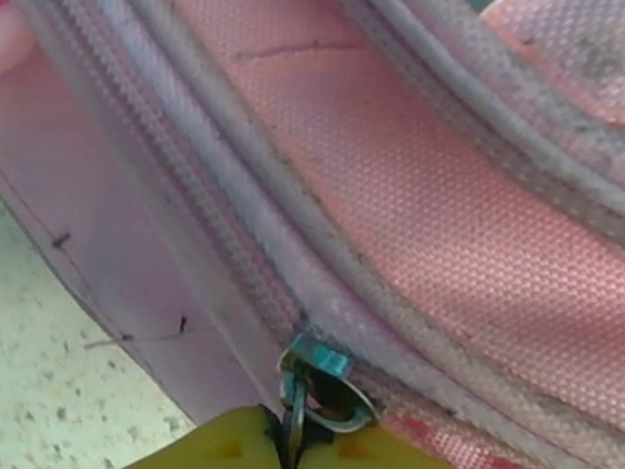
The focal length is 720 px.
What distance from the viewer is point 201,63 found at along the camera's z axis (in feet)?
0.268

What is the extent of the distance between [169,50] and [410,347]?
44 millimetres

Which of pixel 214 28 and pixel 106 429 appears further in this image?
pixel 106 429

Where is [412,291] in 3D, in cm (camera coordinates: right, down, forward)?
(1.2, 0.7, 8.6)

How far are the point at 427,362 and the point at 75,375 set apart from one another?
0.134 meters

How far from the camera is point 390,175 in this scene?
0.086 m

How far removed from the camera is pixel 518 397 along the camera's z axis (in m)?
0.085

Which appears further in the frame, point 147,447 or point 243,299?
point 147,447

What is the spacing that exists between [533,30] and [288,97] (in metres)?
0.030

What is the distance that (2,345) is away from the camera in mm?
189

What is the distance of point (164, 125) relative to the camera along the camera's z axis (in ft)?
0.273

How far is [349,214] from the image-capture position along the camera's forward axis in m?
0.085

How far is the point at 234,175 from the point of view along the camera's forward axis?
83 mm

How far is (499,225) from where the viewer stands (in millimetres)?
86

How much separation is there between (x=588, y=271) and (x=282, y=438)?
0.041 meters

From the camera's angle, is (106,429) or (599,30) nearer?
(599,30)

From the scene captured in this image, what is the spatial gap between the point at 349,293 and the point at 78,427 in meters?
0.134

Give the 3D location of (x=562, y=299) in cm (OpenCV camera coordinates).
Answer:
(2.9, 0.8, 8.7)

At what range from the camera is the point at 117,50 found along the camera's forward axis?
0.270 feet

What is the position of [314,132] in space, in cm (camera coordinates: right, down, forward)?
(0.0, -1.2, 8.5)
